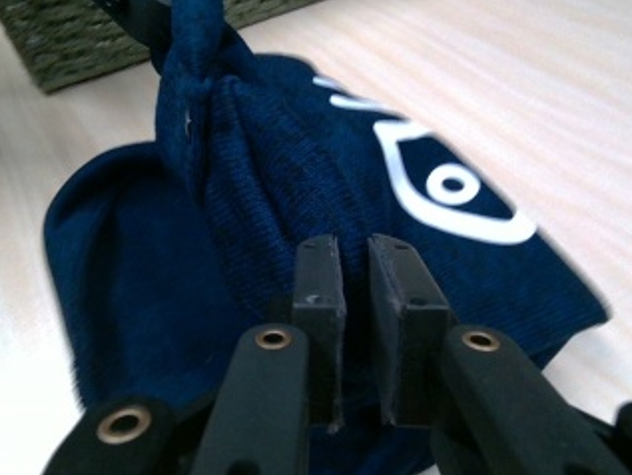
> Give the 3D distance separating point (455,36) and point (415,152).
21.6 cm
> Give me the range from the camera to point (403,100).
29.1 cm
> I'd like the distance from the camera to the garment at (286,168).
11.6 cm
